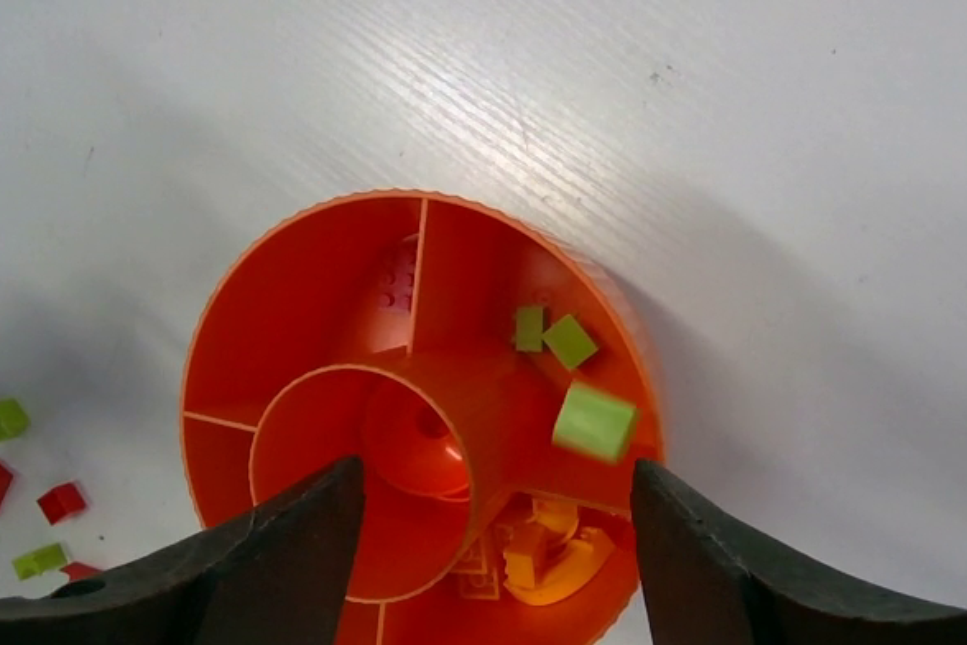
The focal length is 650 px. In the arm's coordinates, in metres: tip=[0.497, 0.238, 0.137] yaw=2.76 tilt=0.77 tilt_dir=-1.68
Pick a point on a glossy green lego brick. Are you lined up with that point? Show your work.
Glossy green lego brick: pixel (2, 420)
Spot straight below the gripper: (540, 431)
Gap right in the image ~ -0.301 m
Gap up in the image ~ -0.024 m
Image right, in the arm's axes = (cos(yaw), sin(yaw)) = (cos(2.76), sin(2.76)) = (-0.928, 0.372)
Image up, in the arm's axes = (-sin(yaw), cos(yaw)) = (-0.372, -0.928)
Move = gap right * image right + gap up * image up = -0.301 * (-0.928, 0.372) + (-0.024) * (-0.372, -0.928) = (0.288, -0.090) m
Goal = tip + move = (0.497, 0.238) + (0.288, -0.090) = (0.785, 0.148) m
Distance to move = sqrt(0.288**2 + (-0.090)**2) = 0.302 m
Lined up (within 0.02 m)? 0.302 >= 0.02, so no
